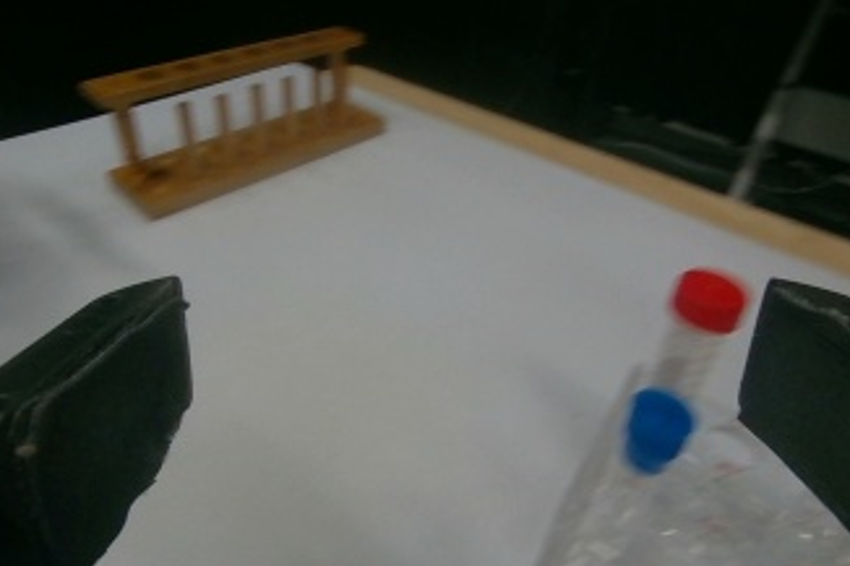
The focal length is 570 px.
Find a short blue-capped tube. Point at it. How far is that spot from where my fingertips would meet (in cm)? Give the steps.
Where the fingertips would meet: at (450, 298), depth ~ 11.2 cm
Short blue-capped tube: at (660, 418), depth ~ 14.4 cm
Ahead = object depth - fingertip depth = 14.4 - 11.2 = 3.2 cm
Right of the fingertips ~ 5.6 cm
Down from the fingertips ~ 3.3 cm
Total distance = sqrt(ahead**2 + right**2 + down**2) = sqrt(3.2**2 + 5.6**2 + 3.3**2) = 7.2 cm
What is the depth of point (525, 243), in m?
0.410
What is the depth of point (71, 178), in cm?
45.2
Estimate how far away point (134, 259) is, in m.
0.373
